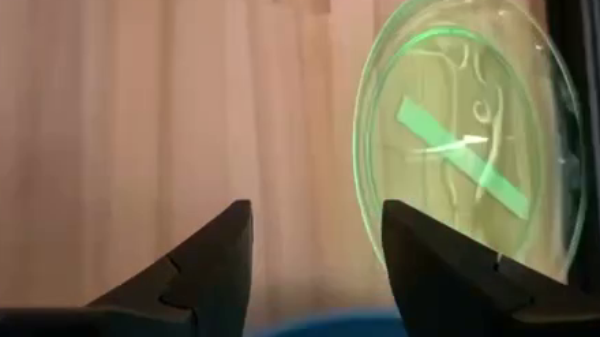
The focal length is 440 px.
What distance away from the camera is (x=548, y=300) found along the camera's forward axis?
0.063 m

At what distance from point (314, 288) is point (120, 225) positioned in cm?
7.4

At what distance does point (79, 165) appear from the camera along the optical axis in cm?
12.7

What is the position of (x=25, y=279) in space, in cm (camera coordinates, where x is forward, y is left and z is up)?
(12.0, 7.6, -3.0)

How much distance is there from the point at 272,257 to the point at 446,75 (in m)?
0.121

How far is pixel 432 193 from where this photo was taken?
20.2 centimetres

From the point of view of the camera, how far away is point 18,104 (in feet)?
0.391

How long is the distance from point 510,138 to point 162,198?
0.181 m

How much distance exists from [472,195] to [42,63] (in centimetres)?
18.8

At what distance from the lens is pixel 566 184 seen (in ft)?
0.829

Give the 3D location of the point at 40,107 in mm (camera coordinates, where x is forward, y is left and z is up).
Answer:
(122, 75, 18)

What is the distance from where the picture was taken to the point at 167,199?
0.141 metres

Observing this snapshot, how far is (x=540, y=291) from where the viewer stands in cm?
6.7

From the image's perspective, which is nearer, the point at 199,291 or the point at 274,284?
the point at 199,291

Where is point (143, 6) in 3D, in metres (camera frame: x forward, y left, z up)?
(0.138, 0.051, 0.053)

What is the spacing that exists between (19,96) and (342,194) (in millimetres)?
116

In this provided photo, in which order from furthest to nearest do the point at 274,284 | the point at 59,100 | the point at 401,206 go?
the point at 274,284
the point at 59,100
the point at 401,206

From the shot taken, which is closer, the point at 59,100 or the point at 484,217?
the point at 59,100

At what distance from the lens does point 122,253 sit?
5.24 inches

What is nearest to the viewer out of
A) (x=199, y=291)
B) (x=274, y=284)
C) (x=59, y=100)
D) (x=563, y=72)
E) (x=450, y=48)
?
(x=199, y=291)

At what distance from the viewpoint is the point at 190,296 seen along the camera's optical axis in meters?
0.061

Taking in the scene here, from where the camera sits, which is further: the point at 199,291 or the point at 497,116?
the point at 497,116

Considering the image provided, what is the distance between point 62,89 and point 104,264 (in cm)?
5.3
